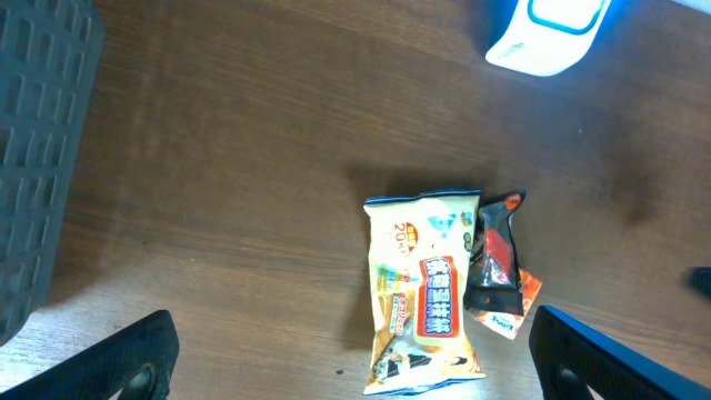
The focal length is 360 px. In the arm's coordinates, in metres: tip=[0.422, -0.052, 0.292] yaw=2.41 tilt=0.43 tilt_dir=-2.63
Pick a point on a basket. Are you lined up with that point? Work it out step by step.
Basket: at (40, 145)
Where the gripper would land: (314, 218)
Offset right in the image ≈ -0.229 m
Offset up in the image ≈ 0.069 m
Image right, in the arm's axes = (cos(yaw), sin(yaw)) = (cos(2.41), sin(2.41)) = (-0.744, 0.668)
Image up, in the arm's axes = (-sin(yaw), cos(yaw)) = (-0.668, -0.744)
Move = offset right × image right + offset up × image up = -0.229 × (-0.744, 0.668) + 0.069 × (-0.668, -0.744) = (0.124, -0.204) m
New position = tip + move = (0.422, -0.052) + (0.124, -0.204) = (0.546, -0.256) m
Distance to move = √(0.124² + (-0.204)²) = 0.239 m
Lined up (within 0.02 m)? 0.239 ≥ 0.02, so no
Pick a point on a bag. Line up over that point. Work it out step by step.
Bag: at (428, 295)
Where the gripper would land: (314, 218)
Offset right in the image ≈ 0.117 m
Offset up in the image ≈ -0.078 m
Image right, in the arm's axes = (cos(yaw), sin(yaw)) = (cos(2.41), sin(2.41)) = (-0.744, 0.668)
Image up, in the arm's axes = (-sin(yaw), cos(yaw)) = (-0.668, -0.744)
Move = offset right × image right + offset up × image up = 0.117 × (-0.744, 0.668) + (-0.078) × (-0.668, -0.744) = (-0.035, 0.136) m
New position = tip + move = (0.422, -0.052) + (-0.035, 0.136) = (0.387, 0.084) m
Distance to move = √((-0.035)² + 0.136²) = 0.140 m
Already lined up (within 0.02 m)? 0.140 ≥ 0.02, so no
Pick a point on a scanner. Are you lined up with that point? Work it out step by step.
Scanner: at (551, 27)
Where the gripper would land: (314, 218)
Offset right in the image ≈ 0.225 m
Offset up in the image ≈ 0.191 m
Image right, in the arm's axes = (cos(yaw), sin(yaw)) = (cos(2.41), sin(2.41)) = (-0.744, 0.668)
Image up, in the arm's axes = (-sin(yaw), cos(yaw)) = (-0.668, -0.744)
Move = offset right × image right + offset up × image up = 0.225 × (-0.744, 0.668) + 0.191 × (-0.668, -0.744) = (-0.295, 0.008) m
New position = tip + move = (0.422, -0.052) + (-0.295, 0.008) = (0.127, -0.044) m
Distance to move = √((-0.295)² + 0.008²) = 0.295 m
Lined up (within 0.02 m)? 0.295 ≥ 0.02, so no
